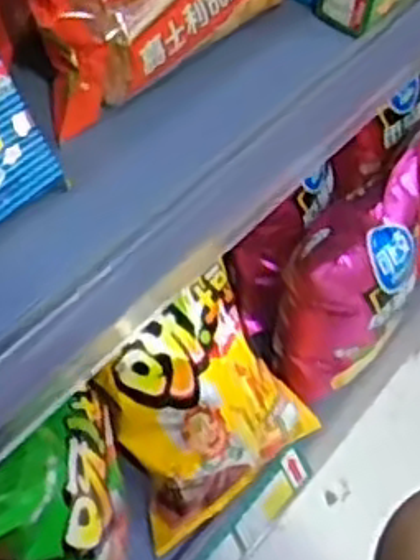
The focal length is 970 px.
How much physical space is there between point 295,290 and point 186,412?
12.4cm

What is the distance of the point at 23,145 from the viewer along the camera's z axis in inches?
19.02

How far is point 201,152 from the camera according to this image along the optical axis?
56.4cm

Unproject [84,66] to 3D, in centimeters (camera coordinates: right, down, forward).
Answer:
(-6.9, -11.7, 52.5)

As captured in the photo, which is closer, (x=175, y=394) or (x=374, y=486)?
(x=175, y=394)

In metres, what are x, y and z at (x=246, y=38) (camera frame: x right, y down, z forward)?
(0.024, -0.158, 0.626)

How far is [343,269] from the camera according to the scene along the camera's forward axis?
730mm

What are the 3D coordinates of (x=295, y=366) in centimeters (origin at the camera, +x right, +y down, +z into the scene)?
(7.0, 6.9, 82.5)

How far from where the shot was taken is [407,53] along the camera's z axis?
0.680m

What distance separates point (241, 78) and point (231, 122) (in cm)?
3.7

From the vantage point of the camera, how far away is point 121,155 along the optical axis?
54.7cm

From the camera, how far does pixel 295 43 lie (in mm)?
619

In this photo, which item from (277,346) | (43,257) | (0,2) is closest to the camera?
(43,257)

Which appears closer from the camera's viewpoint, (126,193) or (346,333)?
(126,193)

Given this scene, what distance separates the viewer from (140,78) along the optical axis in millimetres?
526

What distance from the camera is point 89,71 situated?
527 mm

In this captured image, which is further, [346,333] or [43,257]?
[346,333]

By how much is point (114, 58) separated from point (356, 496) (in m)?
0.632

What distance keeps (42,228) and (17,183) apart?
0.110 feet

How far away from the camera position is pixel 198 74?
596mm

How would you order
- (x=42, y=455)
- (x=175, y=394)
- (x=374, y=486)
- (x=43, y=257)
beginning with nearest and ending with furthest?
1. (x=43, y=257)
2. (x=42, y=455)
3. (x=175, y=394)
4. (x=374, y=486)

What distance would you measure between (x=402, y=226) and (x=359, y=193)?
4.6 centimetres

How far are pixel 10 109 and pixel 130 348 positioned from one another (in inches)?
11.47
